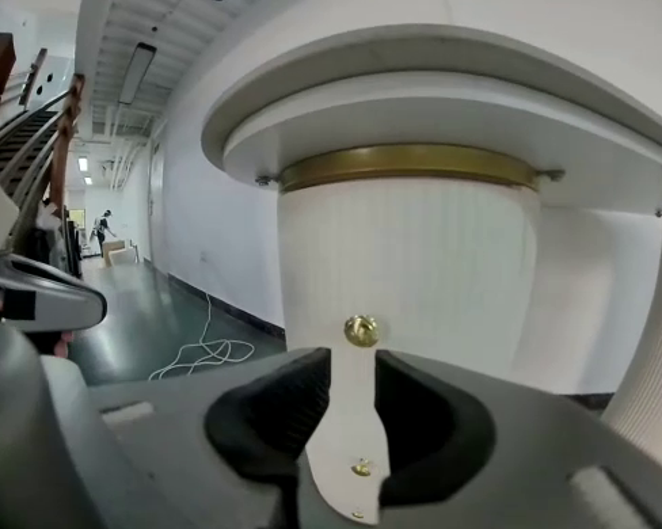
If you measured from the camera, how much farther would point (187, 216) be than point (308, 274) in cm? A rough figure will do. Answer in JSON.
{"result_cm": 147}
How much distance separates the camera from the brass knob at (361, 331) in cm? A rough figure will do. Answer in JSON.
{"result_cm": 15}
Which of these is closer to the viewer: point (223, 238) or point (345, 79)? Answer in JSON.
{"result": "point (345, 79)"}
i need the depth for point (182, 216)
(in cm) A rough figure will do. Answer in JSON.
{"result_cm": 174}
